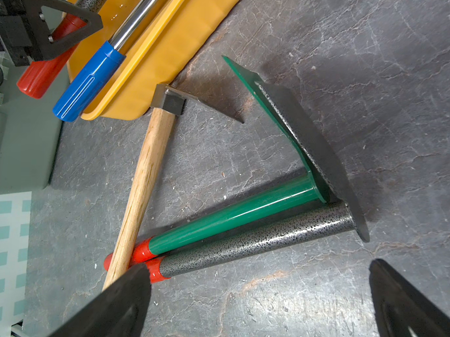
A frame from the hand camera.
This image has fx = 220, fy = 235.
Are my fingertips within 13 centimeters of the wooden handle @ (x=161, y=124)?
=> No
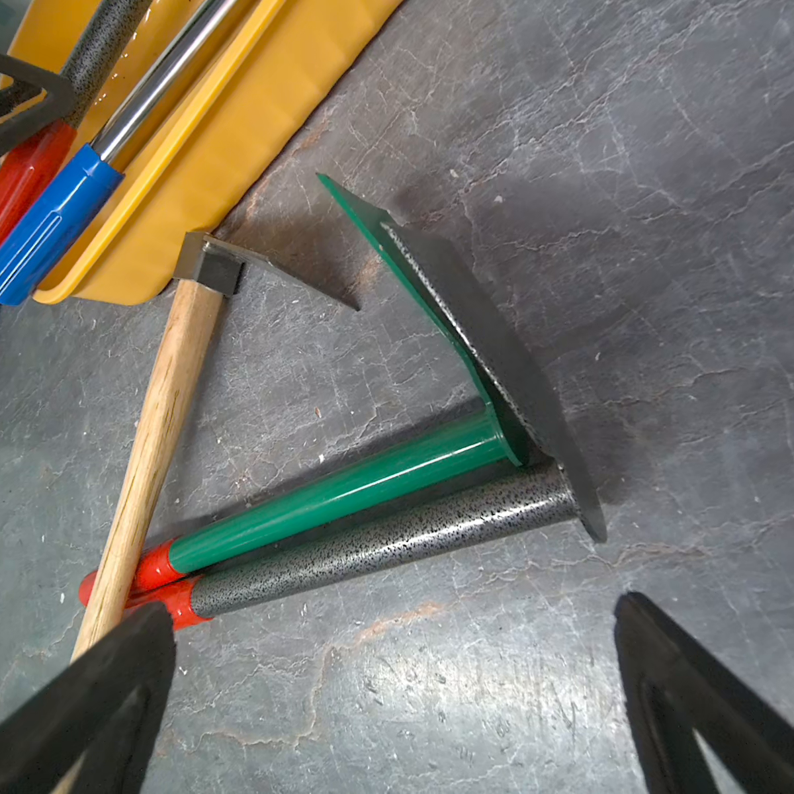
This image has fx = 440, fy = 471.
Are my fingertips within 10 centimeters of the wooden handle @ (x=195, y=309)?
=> No
